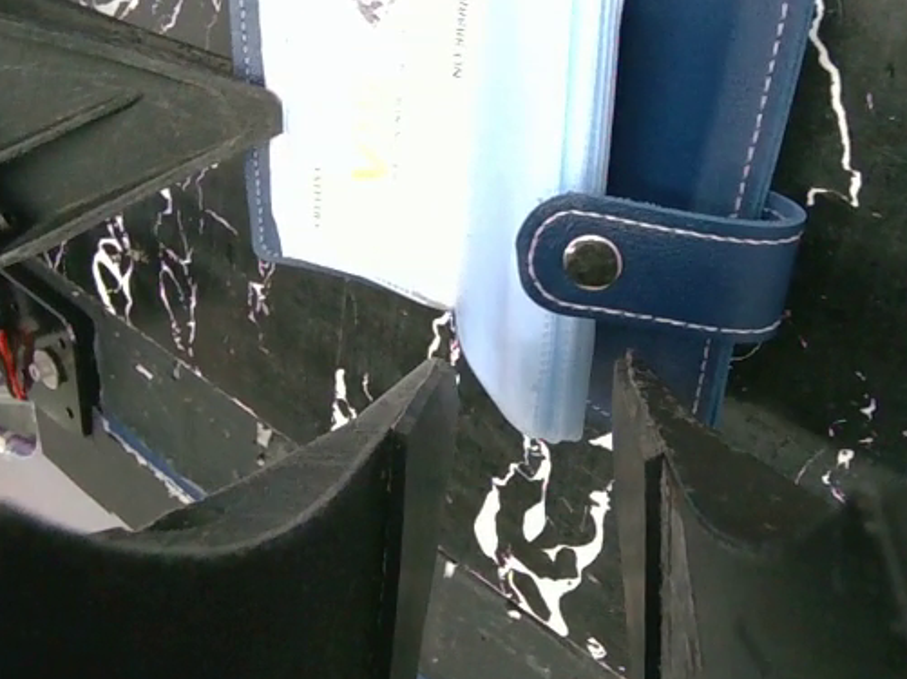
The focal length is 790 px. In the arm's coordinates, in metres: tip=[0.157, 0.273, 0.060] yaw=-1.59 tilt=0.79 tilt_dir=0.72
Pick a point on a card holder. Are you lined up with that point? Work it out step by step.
Card holder: pixel (656, 258)
Where the gripper would land, going straight down: (543, 367)
Gap right in the image ≈ 0.024 m
Gap up in the image ≈ 0.026 m
Image right, in the arm's axes = (cos(yaw), sin(yaw)) = (cos(-1.59), sin(-1.59)) = (-0.019, -1.000)
Image up, in the arm's axes = (-sin(yaw), cos(yaw)) = (1.000, -0.019)
Move = gap right × image right + gap up × image up = 0.024 × (-0.019, -1.000) + 0.026 × (1.000, -0.019) = (0.026, -0.024) m
Goal = tip + move = (0.157, 0.273) + (0.026, -0.024) = (0.183, 0.249) m
Length of the move = √(0.026² + (-0.024)²) = 0.035 m
Lined up (within 0.02 m)? 0.035 ≥ 0.02, so no
